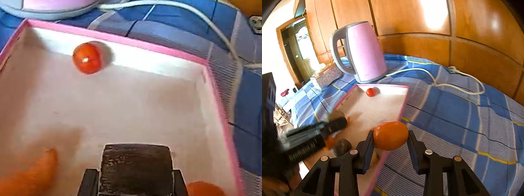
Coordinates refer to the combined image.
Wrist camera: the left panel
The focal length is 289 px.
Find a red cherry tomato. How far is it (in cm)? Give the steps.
Pixel: (87, 57)
Opposite edges: (82, 43), (93, 74)
Span in pixels = √((93 − 82)² + (74 − 43)²) = 33 px
Physical span ≈ 3.0 cm
Distance from the camera = focal length × physical span ÷ span in pixels = 289 × 3.0 ÷ 33 = 26.3 cm
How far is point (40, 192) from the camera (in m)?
0.163
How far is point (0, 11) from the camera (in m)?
0.307
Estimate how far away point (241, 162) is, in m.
0.247
